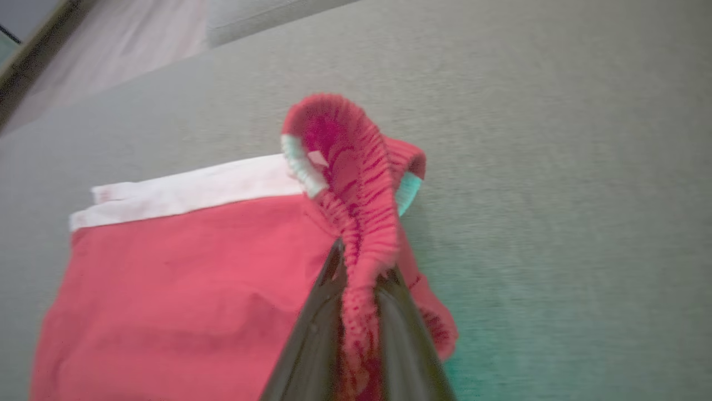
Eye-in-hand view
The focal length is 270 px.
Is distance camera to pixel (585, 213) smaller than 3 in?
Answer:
no
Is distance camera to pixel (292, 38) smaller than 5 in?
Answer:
no
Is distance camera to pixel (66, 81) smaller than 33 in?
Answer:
no
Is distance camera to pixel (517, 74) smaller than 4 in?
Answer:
no
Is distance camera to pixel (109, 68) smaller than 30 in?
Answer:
no
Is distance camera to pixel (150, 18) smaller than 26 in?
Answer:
no
